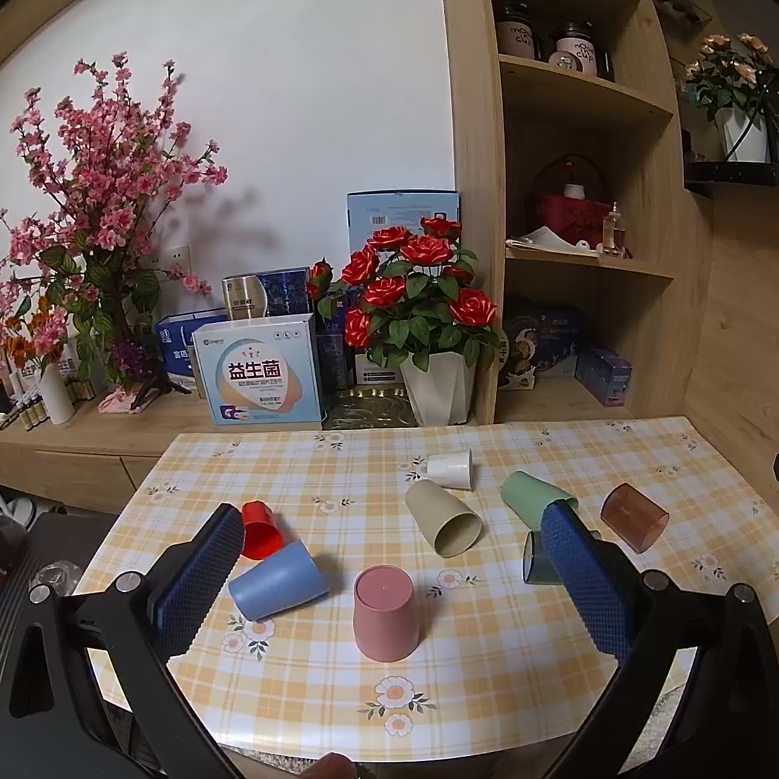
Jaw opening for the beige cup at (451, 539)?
6.3 cm

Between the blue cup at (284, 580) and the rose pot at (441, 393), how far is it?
47.1 cm

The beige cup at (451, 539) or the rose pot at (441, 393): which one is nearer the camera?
The beige cup

